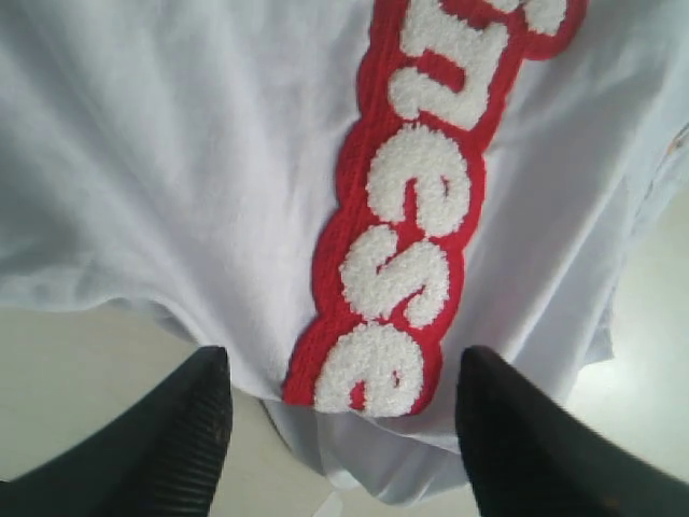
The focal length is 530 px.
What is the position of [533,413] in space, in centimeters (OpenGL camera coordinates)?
(3.1, -2.9, -8.8)

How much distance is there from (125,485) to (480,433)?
6.6cm

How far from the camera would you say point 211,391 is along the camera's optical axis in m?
0.10

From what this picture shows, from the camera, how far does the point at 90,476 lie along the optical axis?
6.9cm

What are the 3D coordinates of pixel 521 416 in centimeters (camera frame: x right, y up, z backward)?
(2.9, -2.9, -8.7)

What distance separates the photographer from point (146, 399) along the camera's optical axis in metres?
0.09

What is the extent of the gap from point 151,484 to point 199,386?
0.02m

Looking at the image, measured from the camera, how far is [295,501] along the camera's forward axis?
0.26m

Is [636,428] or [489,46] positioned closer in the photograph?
[489,46]

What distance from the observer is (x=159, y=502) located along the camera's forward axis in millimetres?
77

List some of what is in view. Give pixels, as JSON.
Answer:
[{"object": "bare table", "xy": [87, 355]}, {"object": "red band", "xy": [404, 215]}]

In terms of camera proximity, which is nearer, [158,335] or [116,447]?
[116,447]

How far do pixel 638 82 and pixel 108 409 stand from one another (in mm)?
247

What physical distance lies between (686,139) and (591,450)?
8.63 inches

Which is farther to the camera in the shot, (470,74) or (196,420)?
(470,74)

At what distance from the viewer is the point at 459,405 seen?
0.12 metres

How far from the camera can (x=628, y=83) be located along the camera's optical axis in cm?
21.4

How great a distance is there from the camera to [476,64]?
19.3 centimetres
